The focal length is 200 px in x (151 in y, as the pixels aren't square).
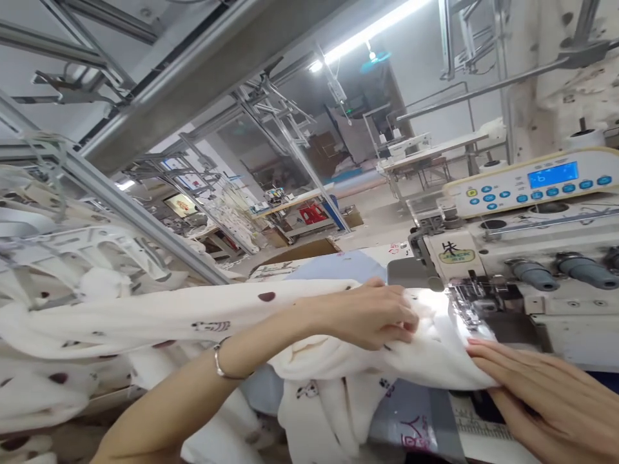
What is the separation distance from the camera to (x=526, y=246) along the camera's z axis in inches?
7.47

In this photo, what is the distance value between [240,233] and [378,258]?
283.0 centimetres

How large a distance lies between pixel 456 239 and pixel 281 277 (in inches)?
25.24

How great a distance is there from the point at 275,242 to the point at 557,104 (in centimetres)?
277.4

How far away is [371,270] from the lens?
0.599m

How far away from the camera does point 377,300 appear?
0.201m

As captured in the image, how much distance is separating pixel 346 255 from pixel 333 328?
522 mm

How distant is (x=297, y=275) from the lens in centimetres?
71.3

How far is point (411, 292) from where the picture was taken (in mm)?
270

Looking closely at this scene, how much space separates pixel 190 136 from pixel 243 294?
9.357 feet

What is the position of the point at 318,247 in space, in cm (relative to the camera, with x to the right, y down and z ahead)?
(5.9, 12.5, 126.1)

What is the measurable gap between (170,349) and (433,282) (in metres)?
0.429

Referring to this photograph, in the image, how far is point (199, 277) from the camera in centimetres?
75.9

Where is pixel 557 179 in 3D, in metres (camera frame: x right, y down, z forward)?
(0.269, -0.076, 0.203)

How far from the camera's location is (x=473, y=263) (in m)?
0.206

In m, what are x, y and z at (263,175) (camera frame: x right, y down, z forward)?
(-1.719, -2.898, 7.919)

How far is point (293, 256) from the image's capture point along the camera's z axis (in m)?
1.236

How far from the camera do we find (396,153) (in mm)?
2110
